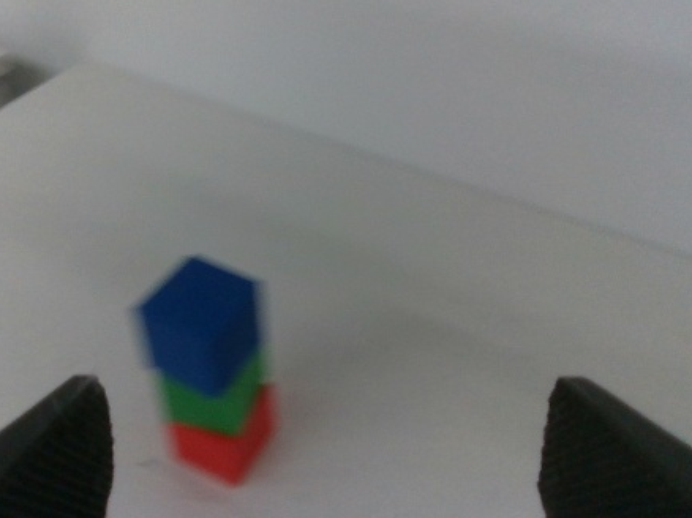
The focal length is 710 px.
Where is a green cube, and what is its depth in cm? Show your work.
Location: (207, 412)
Endpoints: (167, 412), (256, 391)
Size in pixels = √((256 − 167)² + (412 − 391)²) = 91 px
Physical size ≈ 5.7 cm
Distance = focal length × physical size ÷ size in pixels = 710 × 5.7 ÷ 91 = 44.5 cm
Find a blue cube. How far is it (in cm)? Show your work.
Location: (196, 313)
Endpoints: (164, 371), (239, 275)
Size in pixels = √((239 − 164)² + (371 − 275)²) = 122 px
Physical size ≈ 7.0 cm
Distance = focal length × physical size ÷ size in pixels = 710 × 7.0 ÷ 122 = 40.7 cm
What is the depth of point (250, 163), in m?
0.730
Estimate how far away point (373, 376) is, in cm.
52.4
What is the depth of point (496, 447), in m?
0.473
